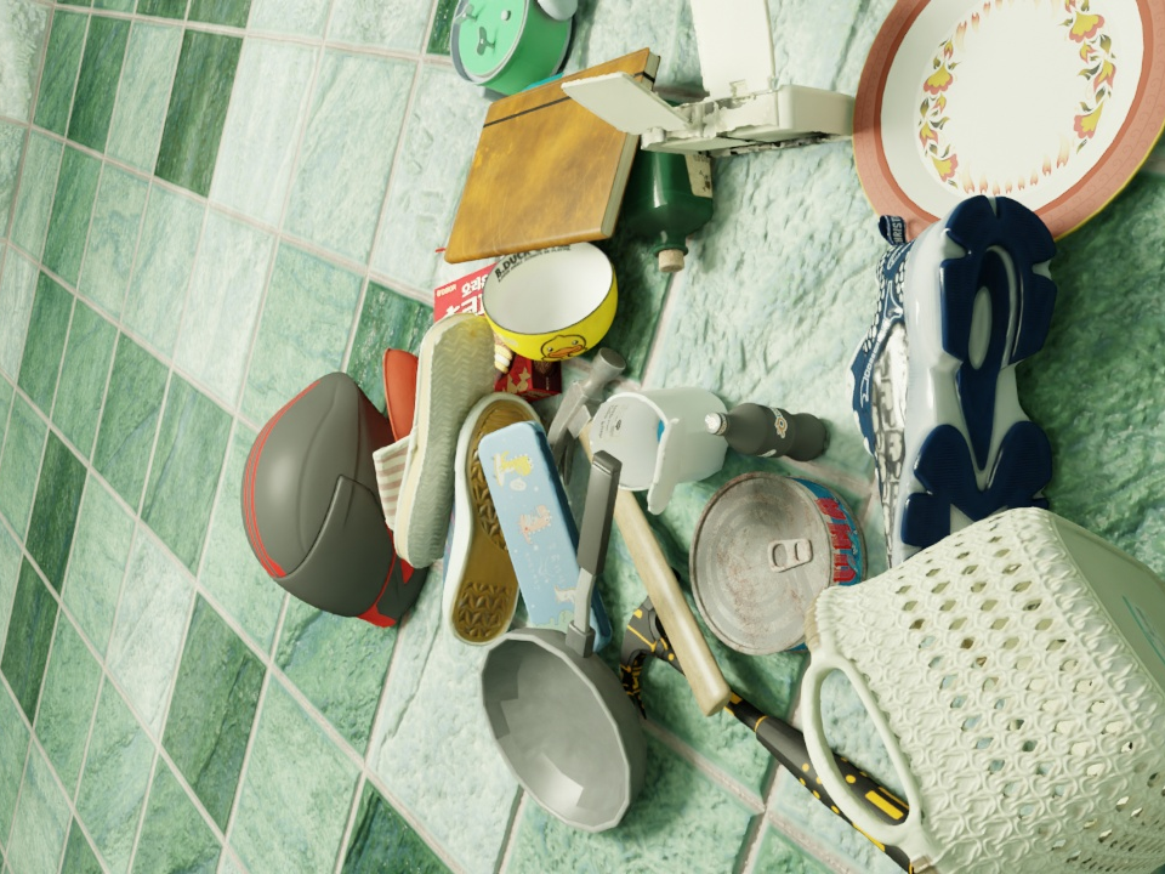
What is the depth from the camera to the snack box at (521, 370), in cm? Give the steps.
Edges: (453, 280), (536, 400)
Real span parallel to the image plane ~ 14.2 cm
Span in the image = sqrt((536 - 453)**2 + (400 - 280)**2) = 146 px
Focal length ~ 1110 px
Distance from the camera = focal length * real span / span in the image = 1110 * 14.2 / 146 = 108.0 cm
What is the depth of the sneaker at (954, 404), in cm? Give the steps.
Edges: (956, 204), (956, 530)
Real span parallel to the image plane ~ 20.9 cm
Span in the image = 530 - 204 = 326 px
Distance from the camera = focal length * real span / span in the image = 1110 * 20.9 / 326 = 71.2 cm
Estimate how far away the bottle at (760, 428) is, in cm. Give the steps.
Edges: (705, 420), (828, 444)
Real span parallel to the image plane ~ 8.8 cm
Span in the image = sqrt((828 - 705)**2 + (444 - 420)**2) = 125 px
Distance from the camera = focal length * real span / span in the image = 1110 * 8.8 / 125 = 78.1 cm
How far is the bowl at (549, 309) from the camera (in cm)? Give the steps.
Edges: (482, 300), (618, 300)
Real span parallel to the image plane ~ 11.9 cm
Span in the image = 618 - 482 = 136 px
Distance from the camera = focal length * real span / span in the image = 1110 * 11.9 / 136 = 97.1 cm
